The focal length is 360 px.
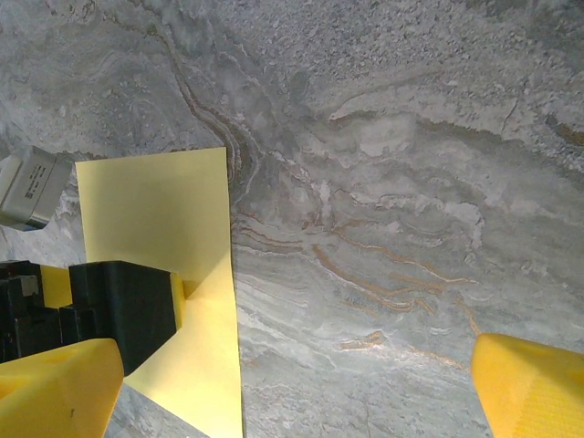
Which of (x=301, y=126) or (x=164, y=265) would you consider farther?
(x=164, y=265)

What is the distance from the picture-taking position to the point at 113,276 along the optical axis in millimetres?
179

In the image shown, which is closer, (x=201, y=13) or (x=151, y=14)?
(x=201, y=13)

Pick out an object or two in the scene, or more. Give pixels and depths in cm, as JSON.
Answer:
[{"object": "paper", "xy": [156, 205], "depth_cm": 25.0}]

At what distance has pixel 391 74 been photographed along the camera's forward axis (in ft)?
0.46

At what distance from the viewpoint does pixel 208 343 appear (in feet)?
0.77

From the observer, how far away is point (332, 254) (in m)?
0.17

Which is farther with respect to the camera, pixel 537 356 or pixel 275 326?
pixel 275 326

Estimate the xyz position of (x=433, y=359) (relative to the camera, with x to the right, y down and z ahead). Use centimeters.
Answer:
(5.8, 5.7, 14.6)

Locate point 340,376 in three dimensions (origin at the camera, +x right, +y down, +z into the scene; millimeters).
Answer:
(23, 77, 174)

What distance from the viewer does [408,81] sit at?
0.14 m

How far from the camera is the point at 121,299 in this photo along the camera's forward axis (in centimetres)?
17.9

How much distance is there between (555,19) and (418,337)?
0.12 meters

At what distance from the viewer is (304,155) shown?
171 millimetres

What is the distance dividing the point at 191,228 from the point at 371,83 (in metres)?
0.14

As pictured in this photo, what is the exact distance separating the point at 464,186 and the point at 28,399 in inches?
5.38

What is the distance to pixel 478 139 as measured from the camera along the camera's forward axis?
0.412 feet

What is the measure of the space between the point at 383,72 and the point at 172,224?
16.7cm
